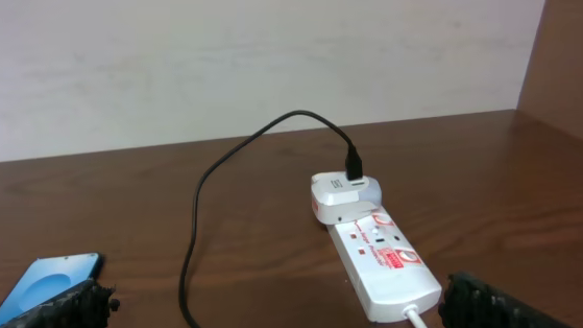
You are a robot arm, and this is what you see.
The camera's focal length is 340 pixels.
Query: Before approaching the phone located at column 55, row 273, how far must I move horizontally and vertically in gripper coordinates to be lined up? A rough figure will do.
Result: left 21 centimetres, down 15 centimetres
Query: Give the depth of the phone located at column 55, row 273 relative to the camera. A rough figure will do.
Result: 34 centimetres
